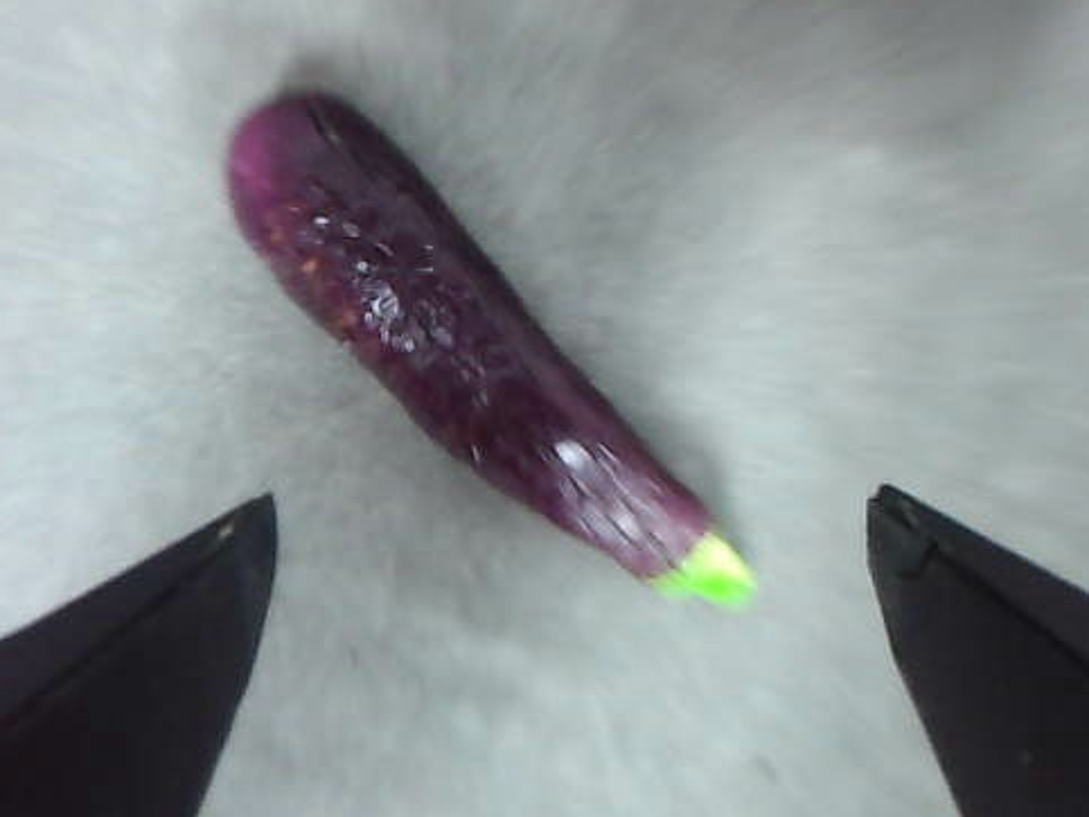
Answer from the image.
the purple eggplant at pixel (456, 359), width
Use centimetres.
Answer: 3.8 cm.
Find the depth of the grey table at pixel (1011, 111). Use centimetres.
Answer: 28.3 cm.
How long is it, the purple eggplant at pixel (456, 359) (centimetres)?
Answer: 15.6 cm.
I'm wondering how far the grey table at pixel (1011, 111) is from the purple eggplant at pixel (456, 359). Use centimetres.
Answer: 16.7 cm.
